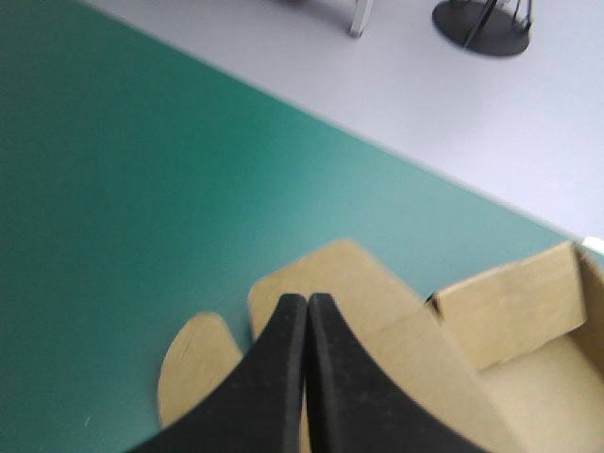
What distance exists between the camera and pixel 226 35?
215.6 centimetres

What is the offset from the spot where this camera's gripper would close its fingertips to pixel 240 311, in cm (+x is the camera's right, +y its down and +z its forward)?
(-6.9, 8.8, 39.9)

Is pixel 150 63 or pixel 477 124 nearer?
pixel 150 63

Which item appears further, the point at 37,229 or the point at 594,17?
the point at 594,17

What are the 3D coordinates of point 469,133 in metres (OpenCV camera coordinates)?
(0.710, -0.299, 1.974)

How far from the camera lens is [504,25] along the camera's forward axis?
2.549 meters

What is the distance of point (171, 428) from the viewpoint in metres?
0.064

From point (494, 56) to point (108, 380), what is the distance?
240.2cm

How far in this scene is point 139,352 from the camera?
48.4 centimetres

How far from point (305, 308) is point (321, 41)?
2255 mm

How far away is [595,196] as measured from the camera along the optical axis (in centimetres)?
185.0

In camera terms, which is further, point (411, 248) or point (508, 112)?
point (508, 112)

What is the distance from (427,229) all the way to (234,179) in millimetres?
266

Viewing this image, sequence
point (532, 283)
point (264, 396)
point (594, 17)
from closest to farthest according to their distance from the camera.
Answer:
point (264, 396) < point (532, 283) < point (594, 17)

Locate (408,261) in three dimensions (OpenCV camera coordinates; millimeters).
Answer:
(135, 72, 588)

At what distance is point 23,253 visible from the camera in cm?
53.1

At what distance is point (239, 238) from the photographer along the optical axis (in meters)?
0.576

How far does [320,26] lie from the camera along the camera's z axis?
2.281m

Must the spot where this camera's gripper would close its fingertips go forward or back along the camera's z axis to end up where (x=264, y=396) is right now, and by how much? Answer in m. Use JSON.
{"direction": "back", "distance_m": 0.049}

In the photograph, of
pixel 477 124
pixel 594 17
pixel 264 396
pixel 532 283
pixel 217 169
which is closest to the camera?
pixel 264 396

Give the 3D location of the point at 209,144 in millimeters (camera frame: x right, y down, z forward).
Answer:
(-128, -84, 657)

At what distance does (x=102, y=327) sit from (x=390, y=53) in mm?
2031

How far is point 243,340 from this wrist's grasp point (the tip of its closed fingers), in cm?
40.4

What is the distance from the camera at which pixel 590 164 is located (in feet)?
6.416

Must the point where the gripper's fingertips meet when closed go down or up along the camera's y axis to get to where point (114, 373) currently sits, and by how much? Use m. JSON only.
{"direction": "down", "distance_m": 0.137}

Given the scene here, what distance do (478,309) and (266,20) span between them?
2.073 metres

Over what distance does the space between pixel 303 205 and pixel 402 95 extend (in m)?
1.580
